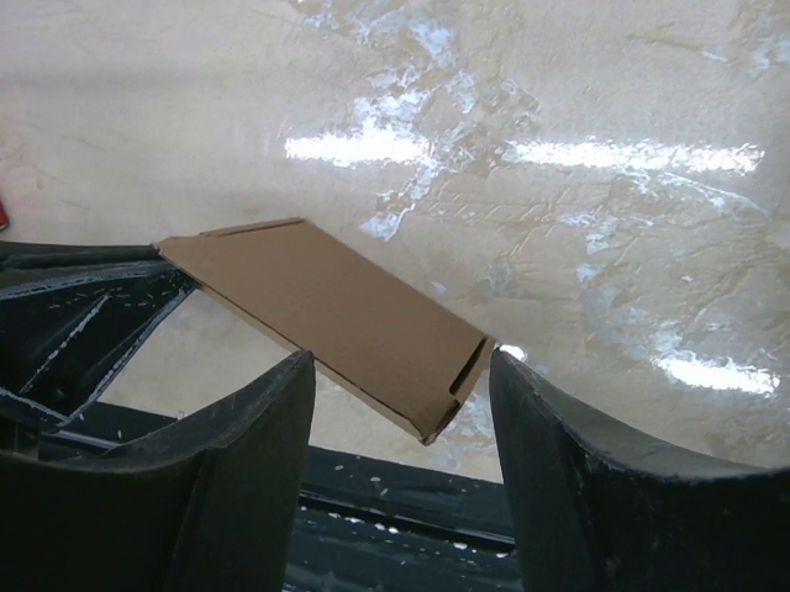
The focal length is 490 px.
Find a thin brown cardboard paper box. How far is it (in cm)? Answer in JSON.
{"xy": [379, 338], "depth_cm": 21.3}
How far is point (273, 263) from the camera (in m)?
0.23
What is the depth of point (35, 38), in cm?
32.7
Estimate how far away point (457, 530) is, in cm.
28.6
